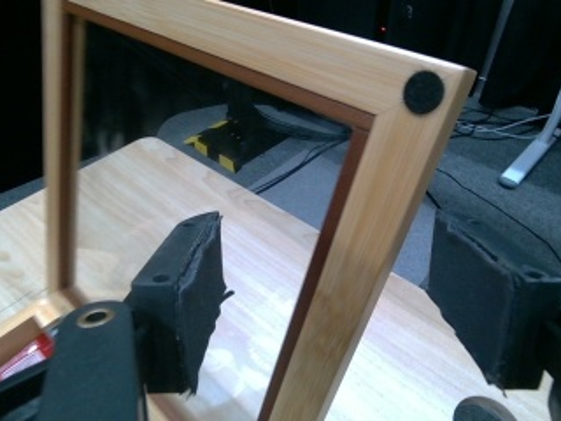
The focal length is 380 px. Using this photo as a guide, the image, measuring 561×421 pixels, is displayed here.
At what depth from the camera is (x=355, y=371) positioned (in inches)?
12.53

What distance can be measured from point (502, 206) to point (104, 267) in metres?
1.445

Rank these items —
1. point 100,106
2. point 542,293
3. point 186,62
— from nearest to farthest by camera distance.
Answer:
point 542,293, point 186,62, point 100,106

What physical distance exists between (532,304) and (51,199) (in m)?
0.271

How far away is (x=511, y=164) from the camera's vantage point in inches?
60.07

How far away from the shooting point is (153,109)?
18.1 centimetres

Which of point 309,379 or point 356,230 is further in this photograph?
point 309,379

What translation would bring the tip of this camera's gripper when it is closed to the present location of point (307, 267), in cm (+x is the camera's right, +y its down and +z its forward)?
(-0.3, 1.3, 1.9)

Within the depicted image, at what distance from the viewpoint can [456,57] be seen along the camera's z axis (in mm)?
1841

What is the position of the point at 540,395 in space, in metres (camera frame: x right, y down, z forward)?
(0.208, 0.148, 0.295)

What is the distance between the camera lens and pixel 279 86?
125 mm

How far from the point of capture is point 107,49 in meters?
0.190

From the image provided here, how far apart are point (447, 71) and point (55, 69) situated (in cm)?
21.1

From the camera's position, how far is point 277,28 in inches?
4.74

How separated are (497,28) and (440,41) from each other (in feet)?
0.790

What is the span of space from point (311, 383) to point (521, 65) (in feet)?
6.525

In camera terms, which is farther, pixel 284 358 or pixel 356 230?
pixel 284 358

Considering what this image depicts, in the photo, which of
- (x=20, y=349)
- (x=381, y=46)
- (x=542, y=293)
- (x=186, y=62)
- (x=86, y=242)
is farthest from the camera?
(x=20, y=349)

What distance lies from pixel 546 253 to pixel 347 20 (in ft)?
3.400

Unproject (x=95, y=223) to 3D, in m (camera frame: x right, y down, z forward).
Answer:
(-0.116, 0.008, 0.243)

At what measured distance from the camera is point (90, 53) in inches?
7.89

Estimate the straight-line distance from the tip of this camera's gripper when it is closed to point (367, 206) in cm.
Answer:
1.6

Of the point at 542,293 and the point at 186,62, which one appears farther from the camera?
the point at 186,62

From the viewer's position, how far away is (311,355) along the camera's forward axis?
137 mm

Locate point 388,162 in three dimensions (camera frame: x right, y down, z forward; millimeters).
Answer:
(31, -14, 108)

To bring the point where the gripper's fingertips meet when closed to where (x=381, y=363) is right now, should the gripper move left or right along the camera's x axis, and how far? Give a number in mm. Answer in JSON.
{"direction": "right", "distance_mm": 73}

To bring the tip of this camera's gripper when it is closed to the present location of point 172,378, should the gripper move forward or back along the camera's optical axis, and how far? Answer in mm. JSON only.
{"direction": "back", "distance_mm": 39}
